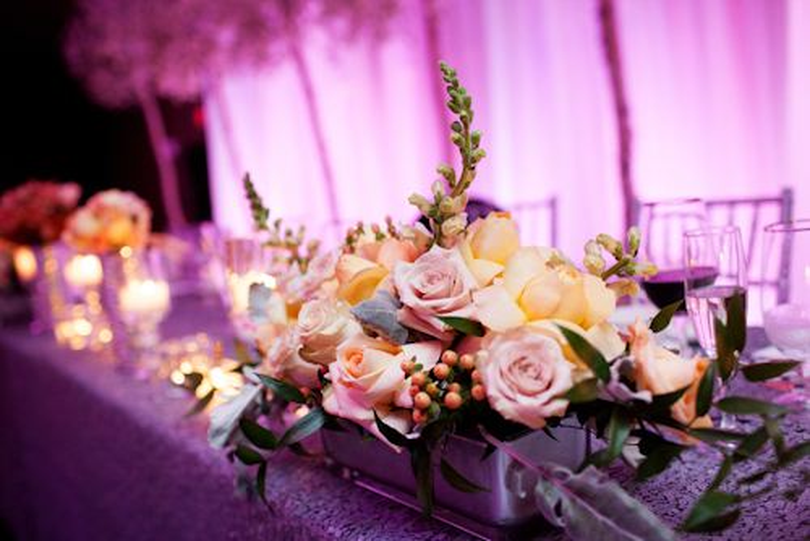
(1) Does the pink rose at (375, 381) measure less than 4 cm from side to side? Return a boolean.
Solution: false
